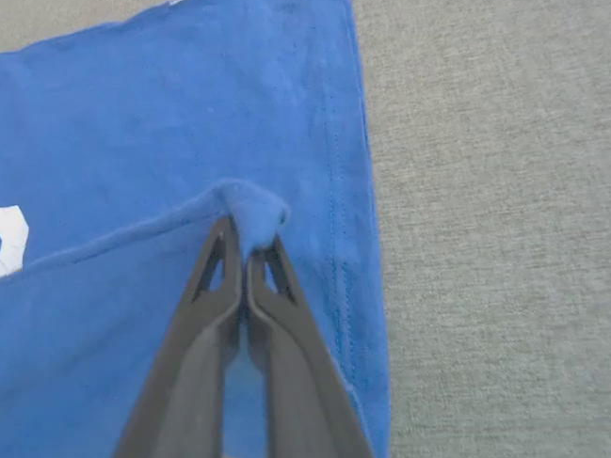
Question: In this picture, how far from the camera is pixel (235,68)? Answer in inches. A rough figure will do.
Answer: 9

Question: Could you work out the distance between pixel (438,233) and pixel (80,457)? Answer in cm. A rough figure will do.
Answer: 16

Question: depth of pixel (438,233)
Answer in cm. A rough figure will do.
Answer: 19

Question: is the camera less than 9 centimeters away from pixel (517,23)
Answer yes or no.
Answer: no

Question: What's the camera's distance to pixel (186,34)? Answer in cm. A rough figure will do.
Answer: 24

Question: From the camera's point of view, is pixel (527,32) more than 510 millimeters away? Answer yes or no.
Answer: no

